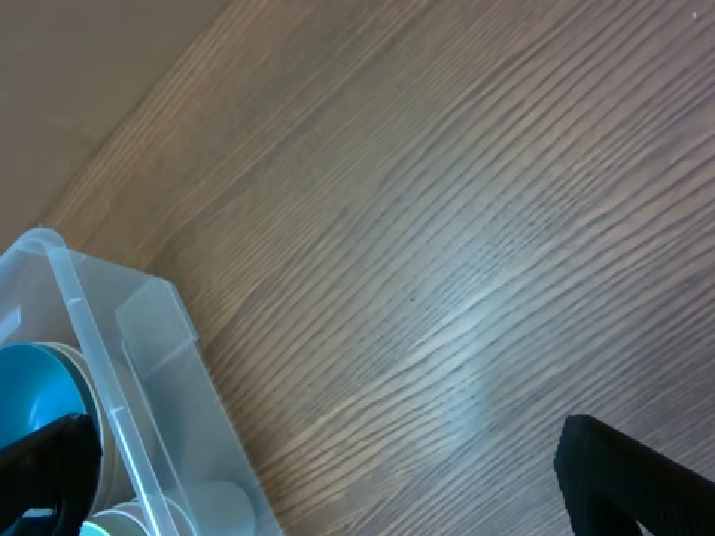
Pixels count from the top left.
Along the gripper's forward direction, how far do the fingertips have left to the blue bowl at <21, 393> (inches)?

11 in

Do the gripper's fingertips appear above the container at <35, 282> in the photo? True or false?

False

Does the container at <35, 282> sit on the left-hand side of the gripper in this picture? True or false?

True

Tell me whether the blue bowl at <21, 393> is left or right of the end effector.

Left

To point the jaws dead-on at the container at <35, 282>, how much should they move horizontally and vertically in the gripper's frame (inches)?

Left 9 in, down 4 in

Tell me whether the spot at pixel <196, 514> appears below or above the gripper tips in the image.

Below

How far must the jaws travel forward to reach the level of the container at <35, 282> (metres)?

0.27 m

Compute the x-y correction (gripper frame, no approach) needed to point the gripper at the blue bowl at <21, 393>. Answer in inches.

Left 11 in, down 8 in

